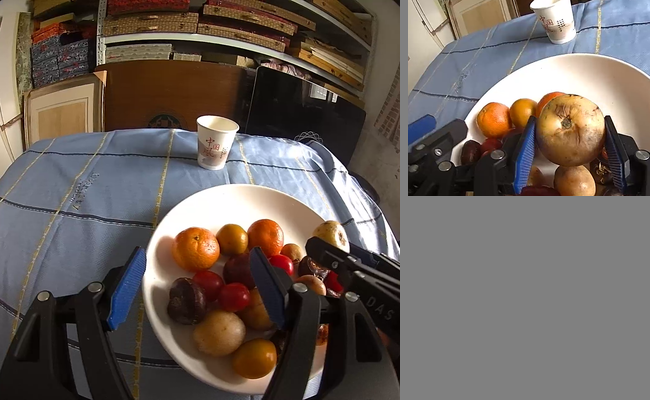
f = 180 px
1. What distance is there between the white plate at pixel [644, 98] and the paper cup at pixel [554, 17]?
around 20.0 cm
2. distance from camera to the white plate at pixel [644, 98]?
around 16.0 cm
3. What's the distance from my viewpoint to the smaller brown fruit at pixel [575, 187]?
around 12.2 cm
